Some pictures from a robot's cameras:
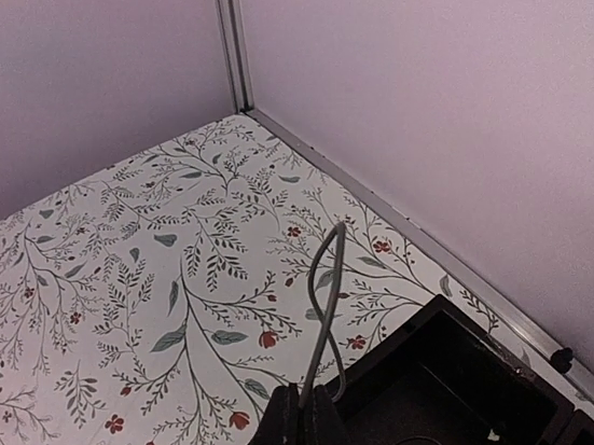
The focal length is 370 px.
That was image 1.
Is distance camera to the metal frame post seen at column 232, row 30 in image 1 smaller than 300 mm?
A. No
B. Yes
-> A. No
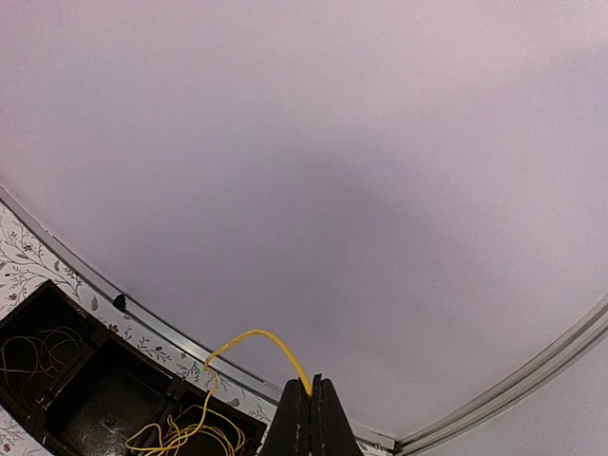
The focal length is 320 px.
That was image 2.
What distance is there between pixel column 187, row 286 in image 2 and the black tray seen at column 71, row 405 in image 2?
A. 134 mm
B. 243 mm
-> B. 243 mm
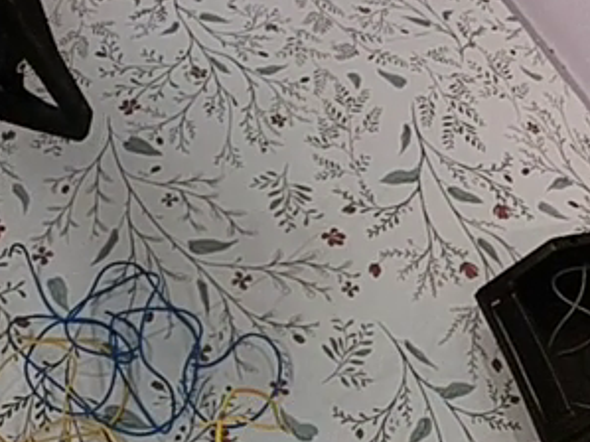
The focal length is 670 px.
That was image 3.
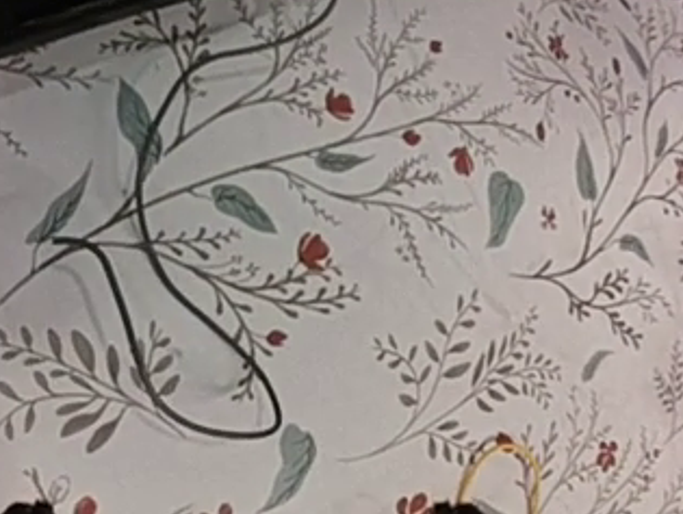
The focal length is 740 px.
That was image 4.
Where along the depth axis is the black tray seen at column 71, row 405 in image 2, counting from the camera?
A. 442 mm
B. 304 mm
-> B. 304 mm
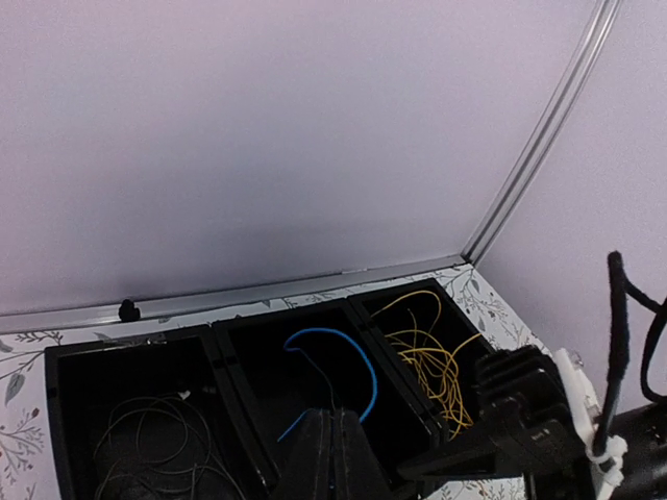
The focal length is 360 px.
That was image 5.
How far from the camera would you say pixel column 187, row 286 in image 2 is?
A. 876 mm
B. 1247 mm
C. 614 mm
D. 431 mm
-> D. 431 mm
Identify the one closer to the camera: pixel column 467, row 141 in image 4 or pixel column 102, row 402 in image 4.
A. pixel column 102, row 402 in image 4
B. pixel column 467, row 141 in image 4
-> A. pixel column 102, row 402 in image 4
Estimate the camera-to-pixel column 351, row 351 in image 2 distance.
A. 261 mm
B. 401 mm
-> B. 401 mm
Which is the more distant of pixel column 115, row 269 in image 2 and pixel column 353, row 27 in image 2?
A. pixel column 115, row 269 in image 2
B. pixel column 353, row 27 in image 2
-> A. pixel column 115, row 269 in image 2
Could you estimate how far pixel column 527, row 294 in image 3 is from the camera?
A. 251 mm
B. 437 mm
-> B. 437 mm
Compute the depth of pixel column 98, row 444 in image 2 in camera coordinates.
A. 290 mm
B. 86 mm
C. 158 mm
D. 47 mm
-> A. 290 mm
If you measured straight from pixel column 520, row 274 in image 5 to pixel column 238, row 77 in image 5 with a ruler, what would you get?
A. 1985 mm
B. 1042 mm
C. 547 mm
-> C. 547 mm
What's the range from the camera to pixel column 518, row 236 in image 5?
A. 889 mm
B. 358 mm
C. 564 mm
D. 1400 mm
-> C. 564 mm
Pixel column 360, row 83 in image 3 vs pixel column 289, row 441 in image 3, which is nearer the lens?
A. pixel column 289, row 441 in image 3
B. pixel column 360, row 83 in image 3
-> A. pixel column 289, row 441 in image 3
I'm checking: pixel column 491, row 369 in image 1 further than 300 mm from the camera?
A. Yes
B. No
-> B. No
